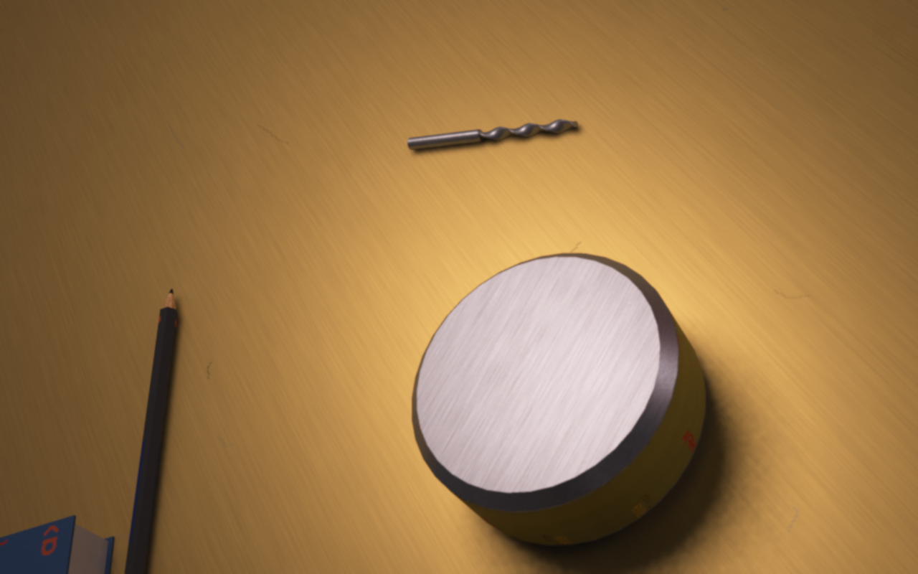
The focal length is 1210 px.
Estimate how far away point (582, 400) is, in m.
0.34
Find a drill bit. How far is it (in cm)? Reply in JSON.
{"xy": [490, 134], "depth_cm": 45.8}
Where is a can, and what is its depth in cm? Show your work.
Location: (559, 400)
Endpoints: (461, 500), (662, 298)
Apparent size = sqrt((662 - 461)^2 + (500 - 298)^2) = 285 px
Actual size: about 8.2 cm
Distance from the camera = focal length * actual size / apparent size = 1210 * 8.2 / 285 = 34.8 cm
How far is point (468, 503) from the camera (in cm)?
34.7
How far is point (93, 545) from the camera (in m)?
0.43
